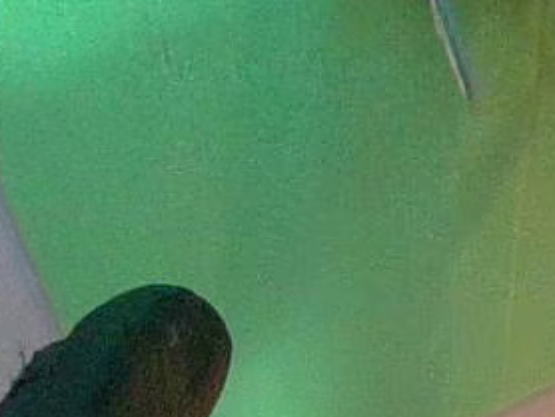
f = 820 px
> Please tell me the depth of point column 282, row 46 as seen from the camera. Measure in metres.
roughly 0.229 metres
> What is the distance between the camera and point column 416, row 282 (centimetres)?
roughly 29.6 centimetres
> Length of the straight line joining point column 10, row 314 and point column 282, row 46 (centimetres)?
roughly 10.7 centimetres
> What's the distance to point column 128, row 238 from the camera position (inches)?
roughly 9.5 inches
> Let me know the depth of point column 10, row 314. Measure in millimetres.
roughly 238 millimetres
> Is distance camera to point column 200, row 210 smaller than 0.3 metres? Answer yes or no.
yes
